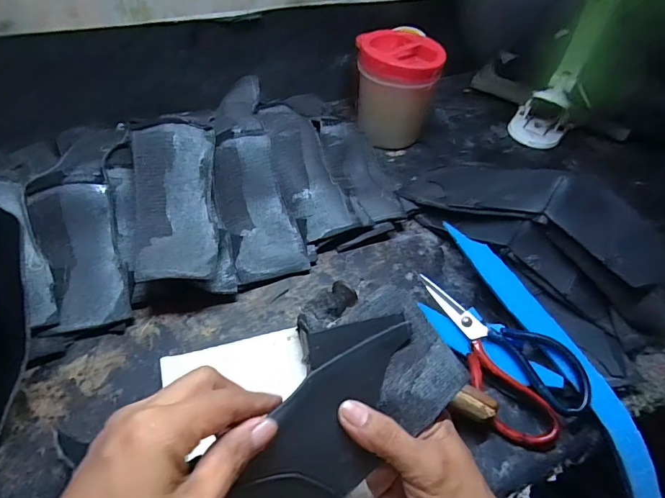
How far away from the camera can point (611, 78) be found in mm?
709

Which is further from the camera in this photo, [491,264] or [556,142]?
[556,142]

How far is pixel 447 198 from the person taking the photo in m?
0.523

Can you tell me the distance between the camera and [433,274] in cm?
50.9

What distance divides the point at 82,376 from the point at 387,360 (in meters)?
0.308

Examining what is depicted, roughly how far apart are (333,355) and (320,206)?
289 mm

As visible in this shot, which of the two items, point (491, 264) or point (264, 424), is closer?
point (264, 424)

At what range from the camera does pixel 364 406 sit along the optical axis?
24.7 centimetres

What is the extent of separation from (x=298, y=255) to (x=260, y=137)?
0.149m

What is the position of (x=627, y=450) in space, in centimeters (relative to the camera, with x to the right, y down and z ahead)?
(26.7, 18.3, 38.4)

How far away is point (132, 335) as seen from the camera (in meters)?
0.420

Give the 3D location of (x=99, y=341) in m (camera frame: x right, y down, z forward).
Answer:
(-0.238, 0.094, 0.415)

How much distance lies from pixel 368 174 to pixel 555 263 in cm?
27.0

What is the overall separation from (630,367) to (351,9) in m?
0.662

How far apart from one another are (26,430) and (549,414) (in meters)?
0.469

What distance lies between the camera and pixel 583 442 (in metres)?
0.396

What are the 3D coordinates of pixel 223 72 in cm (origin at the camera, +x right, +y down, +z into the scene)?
(-16.9, -27.4, 63.4)

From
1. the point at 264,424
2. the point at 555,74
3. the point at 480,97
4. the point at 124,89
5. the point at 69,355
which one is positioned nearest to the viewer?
the point at 264,424

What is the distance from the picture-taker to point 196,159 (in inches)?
18.11

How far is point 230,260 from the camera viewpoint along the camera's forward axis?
466mm

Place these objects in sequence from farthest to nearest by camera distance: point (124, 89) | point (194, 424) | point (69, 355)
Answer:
point (124, 89) → point (69, 355) → point (194, 424)

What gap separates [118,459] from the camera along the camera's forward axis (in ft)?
0.526

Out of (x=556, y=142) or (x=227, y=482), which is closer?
(x=227, y=482)
